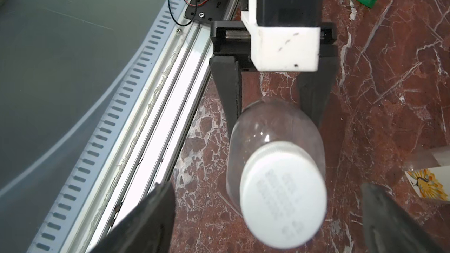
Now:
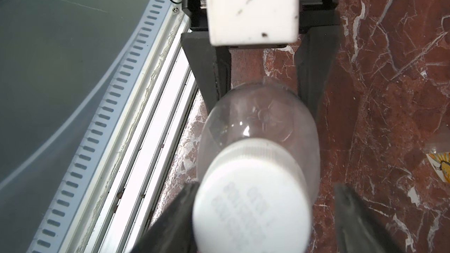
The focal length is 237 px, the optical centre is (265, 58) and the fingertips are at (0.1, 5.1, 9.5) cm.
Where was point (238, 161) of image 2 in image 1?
[275, 155]
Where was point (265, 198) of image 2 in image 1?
[295, 182]
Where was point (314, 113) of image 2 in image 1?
[318, 127]
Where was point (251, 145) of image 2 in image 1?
[281, 145]
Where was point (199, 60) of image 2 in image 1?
[223, 80]
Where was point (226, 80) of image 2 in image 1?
[240, 98]
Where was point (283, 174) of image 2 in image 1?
[308, 165]
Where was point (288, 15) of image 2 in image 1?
[313, 53]
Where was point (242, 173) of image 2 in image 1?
[279, 163]
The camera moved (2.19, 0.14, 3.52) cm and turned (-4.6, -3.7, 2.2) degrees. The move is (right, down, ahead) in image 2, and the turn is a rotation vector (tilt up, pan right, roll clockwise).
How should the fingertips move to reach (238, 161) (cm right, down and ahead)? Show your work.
Match in image 1: (275, 155)
Lens distortion: small
Corrected for the turn = (275, 155) rotated by (4.6, 3.7, -2.2) degrees = (293, 133)
Shift in x = 293 - 238 = 55 px
Pixels from centre = 293 - 265 = 28 px
Depth = (focal length * move right - pixels from centre * move ahead) / shift = (237 * 2.19 - 28 * 3.52) / 55 = (519.03 - 98.56) / 55 = 420.47 / 55 = 7.6 cm
Right of the camera: about -0.9 cm
Down from the camera: about 3.1 cm
Offset = (right, down, depth) - fingertips = (-0.9, 3.1, 7.6) - (0.1, 5.1, 9.5) = (-1.0, -2.0, -1.9) cm
Would closing now pinch that exact spot? no
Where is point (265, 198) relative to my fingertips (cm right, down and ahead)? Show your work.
Match in image 1: (295, 182)
Lens distortion: small
Corrected for the turn = (295, 182) rotated by (4.6, 3.7, -2.2) degrees = (314, 158)
Shift in x = 314 - 265 = 49 px
Pixels from centre = 314 - 265 = 49 px
Depth = (focal length * move right - pixels from centre * move ahead) / shift = (237 * 2.19 - 49 * 3.52) / 49 = (519.03 - 172.48) / 49 = 346.55 / 49 = 7.1 cm
Right of the camera: about 0.0 cm
Down from the camera: about 3.9 cm
Offset = (right, down, depth) - fingertips = (0.0, 3.9, 7.1) - (0.1, 5.1, 9.5) = (-0.1, -1.2, -2.4) cm
Would closing now pinch that exact spot? no
